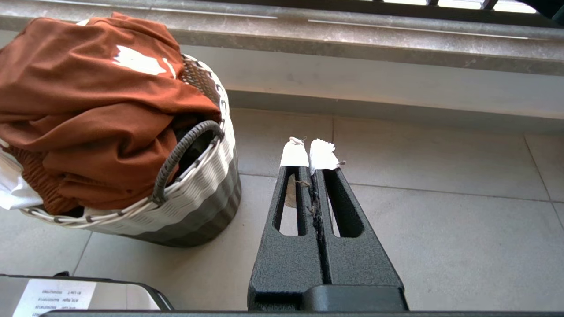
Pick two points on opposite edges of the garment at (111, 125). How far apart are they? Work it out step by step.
Physical span: about 27.9 cm
Endpoints: (42, 18), (152, 189)
Apparent span = sqrt((152 - 42)^2 + (189 - 18)^2) = 203 px
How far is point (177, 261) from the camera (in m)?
0.681
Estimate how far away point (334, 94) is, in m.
0.845
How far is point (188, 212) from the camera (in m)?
0.490
